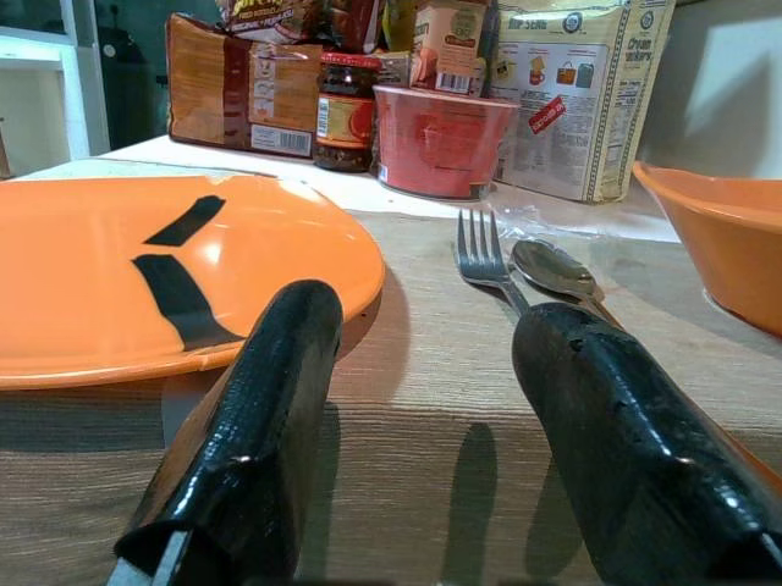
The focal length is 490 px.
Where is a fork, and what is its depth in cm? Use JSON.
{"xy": [484, 269], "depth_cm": 25.3}
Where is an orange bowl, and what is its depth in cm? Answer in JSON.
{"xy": [726, 220], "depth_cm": 20.6}
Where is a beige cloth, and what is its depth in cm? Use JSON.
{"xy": [438, 487], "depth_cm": 16.3}
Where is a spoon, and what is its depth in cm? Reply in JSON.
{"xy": [544, 263], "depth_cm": 26.4}
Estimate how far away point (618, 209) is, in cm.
48.6
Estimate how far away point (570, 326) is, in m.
0.09
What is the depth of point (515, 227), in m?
0.37
